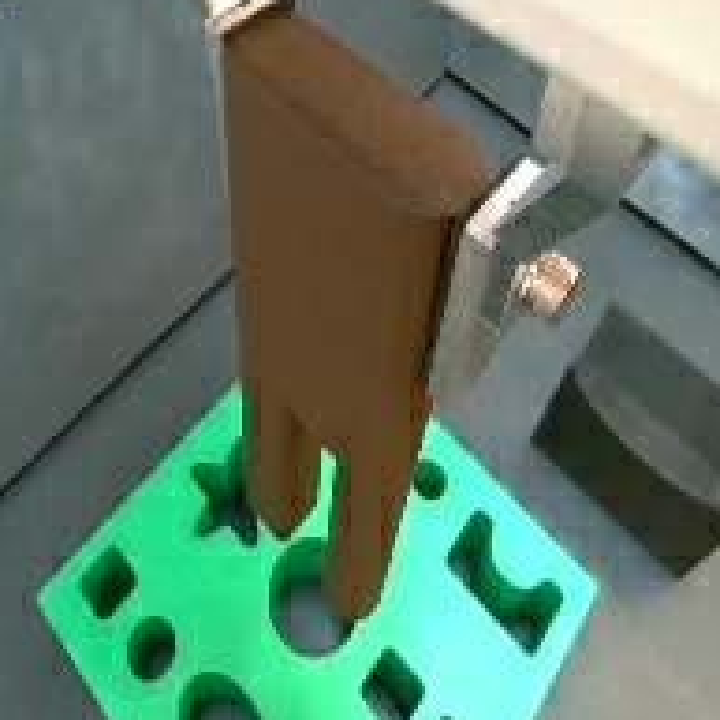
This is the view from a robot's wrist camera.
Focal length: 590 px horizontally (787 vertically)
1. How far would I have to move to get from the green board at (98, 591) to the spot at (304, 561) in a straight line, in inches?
About 4.9 inches.
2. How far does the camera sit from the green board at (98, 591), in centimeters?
About 33.6 centimeters.
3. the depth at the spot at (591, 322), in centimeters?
About 51.2 centimeters.
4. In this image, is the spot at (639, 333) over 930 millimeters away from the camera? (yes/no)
No.
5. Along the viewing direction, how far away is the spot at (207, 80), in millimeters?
About 466 millimeters.
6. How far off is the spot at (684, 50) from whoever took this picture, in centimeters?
About 6.7 centimeters.
